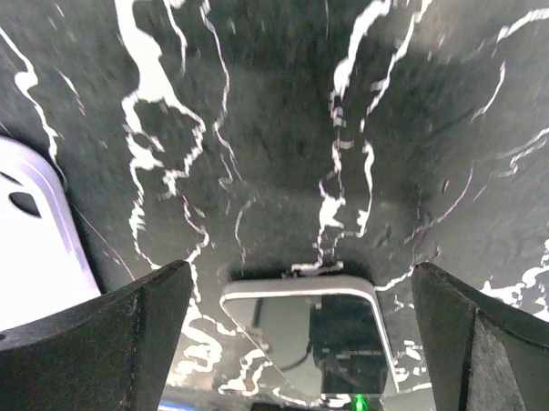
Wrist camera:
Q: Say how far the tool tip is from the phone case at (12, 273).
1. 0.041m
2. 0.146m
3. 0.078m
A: 2
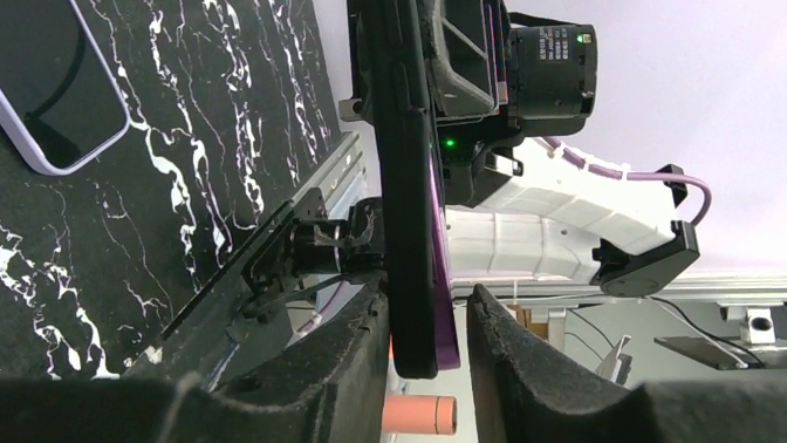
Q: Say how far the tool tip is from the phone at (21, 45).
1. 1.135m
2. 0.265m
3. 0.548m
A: 2
